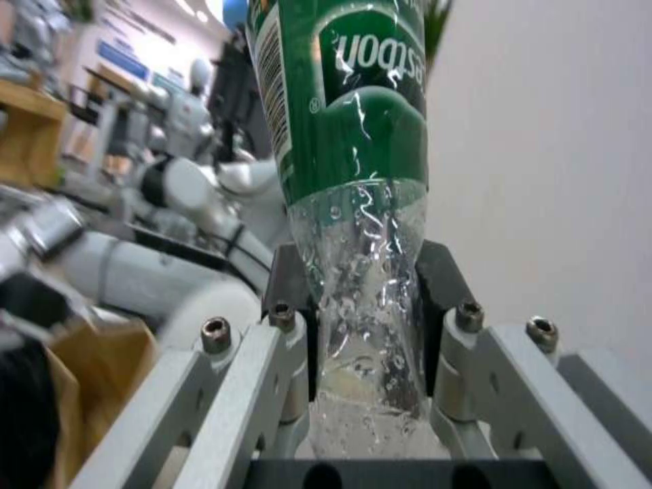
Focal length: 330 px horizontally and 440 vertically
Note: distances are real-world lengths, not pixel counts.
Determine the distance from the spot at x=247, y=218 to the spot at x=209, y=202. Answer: 12.8 centimetres
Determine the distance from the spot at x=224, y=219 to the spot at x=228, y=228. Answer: 2.0 centimetres
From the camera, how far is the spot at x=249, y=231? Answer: 87.6 centimetres
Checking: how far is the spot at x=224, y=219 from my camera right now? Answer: 78.0 centimetres
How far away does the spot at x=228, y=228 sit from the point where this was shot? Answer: 78.7 centimetres
